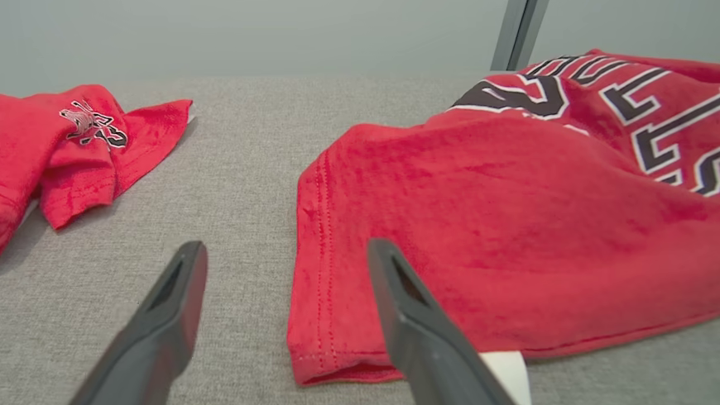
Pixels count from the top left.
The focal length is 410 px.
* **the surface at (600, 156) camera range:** 20.5 centimetres
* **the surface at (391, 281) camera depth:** 9.0 centimetres
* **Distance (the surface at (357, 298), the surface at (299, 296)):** 2.5 centimetres
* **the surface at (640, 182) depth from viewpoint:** 20.1 centimetres
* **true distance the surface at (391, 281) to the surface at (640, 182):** 16.6 centimetres
